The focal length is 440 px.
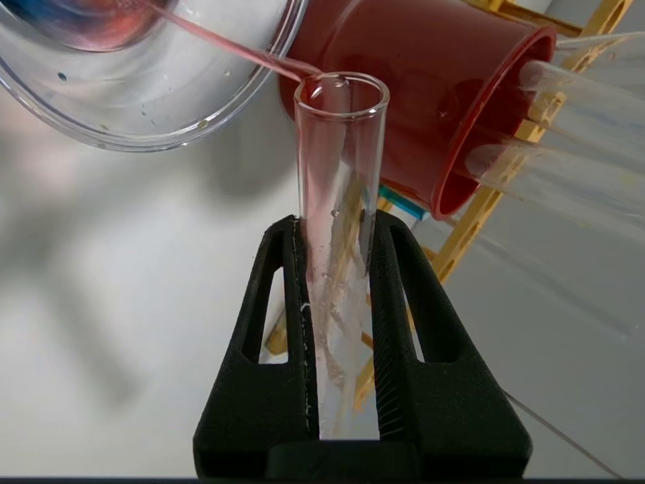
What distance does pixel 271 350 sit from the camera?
0.369 metres

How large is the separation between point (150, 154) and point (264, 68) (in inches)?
2.35

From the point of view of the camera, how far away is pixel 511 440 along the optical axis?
0.312 feet

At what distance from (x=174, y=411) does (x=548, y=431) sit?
1.245 ft

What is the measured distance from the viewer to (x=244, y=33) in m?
0.167

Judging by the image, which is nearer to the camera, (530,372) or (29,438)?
(29,438)

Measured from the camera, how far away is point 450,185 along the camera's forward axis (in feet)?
0.676

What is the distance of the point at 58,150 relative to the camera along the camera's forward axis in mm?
133

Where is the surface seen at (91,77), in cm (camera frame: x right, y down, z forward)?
(-6.9, -4.9, 12.8)

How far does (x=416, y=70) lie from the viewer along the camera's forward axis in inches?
6.09

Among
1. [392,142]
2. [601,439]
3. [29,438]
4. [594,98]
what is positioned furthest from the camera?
[601,439]

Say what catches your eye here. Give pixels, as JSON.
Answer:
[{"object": "container", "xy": [135, 101]}]

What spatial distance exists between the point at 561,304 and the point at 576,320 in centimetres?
2.0

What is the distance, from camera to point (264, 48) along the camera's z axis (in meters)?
0.180

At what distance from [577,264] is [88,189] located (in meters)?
0.452

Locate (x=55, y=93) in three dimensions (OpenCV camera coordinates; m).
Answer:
(-0.076, -0.042, 0.120)

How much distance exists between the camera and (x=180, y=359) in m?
0.268

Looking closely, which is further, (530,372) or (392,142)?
(530,372)
